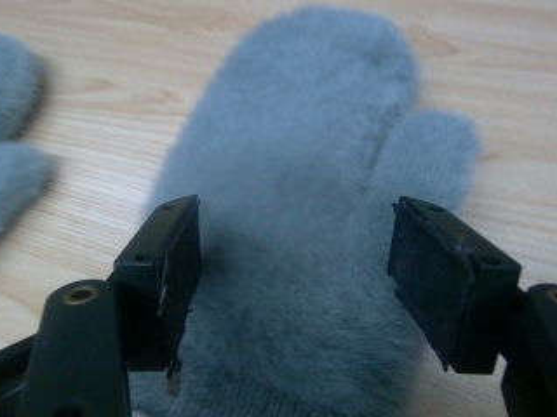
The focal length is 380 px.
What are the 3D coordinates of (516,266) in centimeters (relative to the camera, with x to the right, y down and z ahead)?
(4.2, 1.0, 6.9)

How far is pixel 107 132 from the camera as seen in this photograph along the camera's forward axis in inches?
6.91

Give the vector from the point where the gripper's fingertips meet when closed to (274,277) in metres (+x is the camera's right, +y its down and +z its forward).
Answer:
(-0.004, 0.011, -0.015)

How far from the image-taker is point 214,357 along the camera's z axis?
93 mm

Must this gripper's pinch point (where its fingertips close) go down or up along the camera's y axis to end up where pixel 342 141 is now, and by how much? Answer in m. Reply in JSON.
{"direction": "up", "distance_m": 0.027}

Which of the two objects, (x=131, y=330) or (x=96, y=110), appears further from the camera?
(x=96, y=110)

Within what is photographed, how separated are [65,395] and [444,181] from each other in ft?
0.331

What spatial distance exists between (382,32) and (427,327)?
12.1cm

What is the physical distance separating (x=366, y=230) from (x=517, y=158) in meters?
0.094

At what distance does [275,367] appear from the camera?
0.298ft

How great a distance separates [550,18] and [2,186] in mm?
268

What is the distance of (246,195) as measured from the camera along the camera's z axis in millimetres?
113

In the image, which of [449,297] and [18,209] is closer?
[449,297]

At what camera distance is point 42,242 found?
0.149 meters

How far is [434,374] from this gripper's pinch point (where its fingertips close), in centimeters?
6.2

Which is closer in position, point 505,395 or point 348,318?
point 505,395

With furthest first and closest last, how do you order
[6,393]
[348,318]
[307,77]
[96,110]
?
[96,110]
[307,77]
[348,318]
[6,393]

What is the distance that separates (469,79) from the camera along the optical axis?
180 millimetres

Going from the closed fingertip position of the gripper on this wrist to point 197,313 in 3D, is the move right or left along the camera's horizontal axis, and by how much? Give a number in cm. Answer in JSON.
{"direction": "left", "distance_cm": 2.4}

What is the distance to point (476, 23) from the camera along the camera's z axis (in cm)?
19.8

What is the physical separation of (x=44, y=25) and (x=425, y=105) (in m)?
0.223

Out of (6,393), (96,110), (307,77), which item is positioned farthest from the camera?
(96,110)

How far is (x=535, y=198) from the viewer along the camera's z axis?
14.8 cm

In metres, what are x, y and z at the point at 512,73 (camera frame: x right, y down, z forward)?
(0.108, -0.062, 0.180)

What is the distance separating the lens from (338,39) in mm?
153

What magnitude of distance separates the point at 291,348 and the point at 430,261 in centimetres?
3.8

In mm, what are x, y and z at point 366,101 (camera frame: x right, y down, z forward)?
(31, -38, 134)
